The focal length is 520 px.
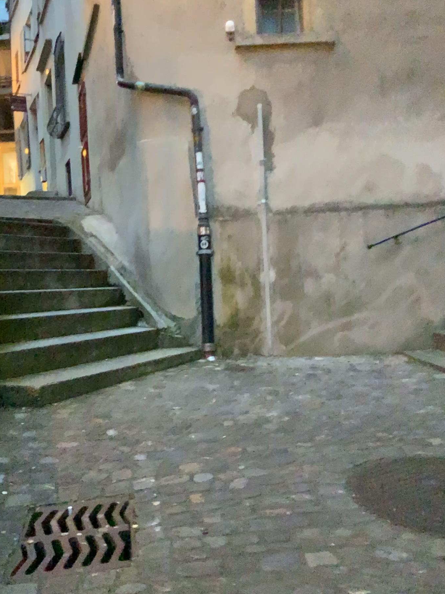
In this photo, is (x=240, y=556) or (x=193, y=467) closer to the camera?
(x=240, y=556)

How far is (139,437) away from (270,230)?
261cm

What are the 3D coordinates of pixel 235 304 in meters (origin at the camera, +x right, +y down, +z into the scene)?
(0.12, 0.07, 4.67)

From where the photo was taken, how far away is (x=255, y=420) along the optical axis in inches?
111

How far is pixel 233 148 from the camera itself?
4.80 m

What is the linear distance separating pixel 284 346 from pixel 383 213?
1.51m

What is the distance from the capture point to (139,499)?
197cm

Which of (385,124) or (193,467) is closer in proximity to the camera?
(193,467)

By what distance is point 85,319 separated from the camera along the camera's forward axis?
4.27 m

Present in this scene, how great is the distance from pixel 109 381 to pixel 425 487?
225 centimetres

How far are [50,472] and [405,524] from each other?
4.71 feet

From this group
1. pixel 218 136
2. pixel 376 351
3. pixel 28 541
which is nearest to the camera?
pixel 28 541

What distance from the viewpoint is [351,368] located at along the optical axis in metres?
3.87

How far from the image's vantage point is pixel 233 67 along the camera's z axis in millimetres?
4820

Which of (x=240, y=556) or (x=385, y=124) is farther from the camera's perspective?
(x=385, y=124)

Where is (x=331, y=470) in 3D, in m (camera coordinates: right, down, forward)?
(0.45, 0.71, 2.13)

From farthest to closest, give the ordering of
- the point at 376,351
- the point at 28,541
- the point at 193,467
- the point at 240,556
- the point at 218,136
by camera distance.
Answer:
1. the point at 218,136
2. the point at 376,351
3. the point at 193,467
4. the point at 28,541
5. the point at 240,556

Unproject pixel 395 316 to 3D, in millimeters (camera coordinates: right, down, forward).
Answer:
(1541, 177, 4631)

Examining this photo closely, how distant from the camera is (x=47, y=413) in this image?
9.69 ft

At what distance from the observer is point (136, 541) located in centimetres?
167

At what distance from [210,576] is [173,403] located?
5.80 ft

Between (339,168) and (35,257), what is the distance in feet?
9.78

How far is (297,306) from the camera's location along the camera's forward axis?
4.65m
